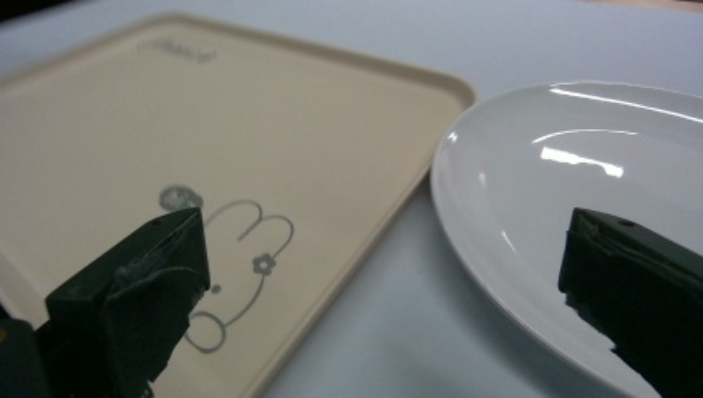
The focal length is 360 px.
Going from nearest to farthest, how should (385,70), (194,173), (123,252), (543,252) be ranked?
(123,252) < (543,252) < (194,173) < (385,70)

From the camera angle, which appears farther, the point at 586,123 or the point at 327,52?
the point at 327,52

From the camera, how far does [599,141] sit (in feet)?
0.718

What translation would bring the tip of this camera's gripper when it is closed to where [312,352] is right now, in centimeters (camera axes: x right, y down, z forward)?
(-2.4, 5.6, 3.3)

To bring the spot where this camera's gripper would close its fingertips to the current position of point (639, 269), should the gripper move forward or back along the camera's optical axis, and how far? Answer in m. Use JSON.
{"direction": "back", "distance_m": 0.045}

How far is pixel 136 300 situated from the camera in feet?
0.202

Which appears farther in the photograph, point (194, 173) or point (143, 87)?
point (143, 87)

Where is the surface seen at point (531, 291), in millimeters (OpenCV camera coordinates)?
(79, 40, 157)

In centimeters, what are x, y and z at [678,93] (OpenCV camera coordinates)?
(20.7, -6.6, 22.7)

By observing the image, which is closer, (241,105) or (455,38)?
(241,105)

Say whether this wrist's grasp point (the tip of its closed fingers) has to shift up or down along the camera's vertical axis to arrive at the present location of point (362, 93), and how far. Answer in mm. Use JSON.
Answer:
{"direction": "up", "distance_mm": 85}

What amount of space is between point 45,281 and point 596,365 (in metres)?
0.243

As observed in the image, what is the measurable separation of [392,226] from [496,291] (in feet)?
0.201

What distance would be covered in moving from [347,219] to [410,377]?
81 millimetres

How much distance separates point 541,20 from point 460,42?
0.329 feet

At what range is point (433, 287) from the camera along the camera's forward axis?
0.165m

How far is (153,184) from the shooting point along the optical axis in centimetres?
21.8

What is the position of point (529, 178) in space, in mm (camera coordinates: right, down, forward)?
(100, -11, 201)

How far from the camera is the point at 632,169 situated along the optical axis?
0.671 feet

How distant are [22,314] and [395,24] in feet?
1.201

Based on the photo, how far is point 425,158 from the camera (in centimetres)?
21.7

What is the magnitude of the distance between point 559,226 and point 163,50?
1.213 feet

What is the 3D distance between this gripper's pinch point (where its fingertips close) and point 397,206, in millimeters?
77

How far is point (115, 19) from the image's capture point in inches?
16.41

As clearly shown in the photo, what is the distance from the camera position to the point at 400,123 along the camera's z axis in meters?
0.242

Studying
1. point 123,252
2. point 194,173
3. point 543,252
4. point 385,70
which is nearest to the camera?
point 123,252

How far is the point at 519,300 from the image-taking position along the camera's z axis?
146 mm
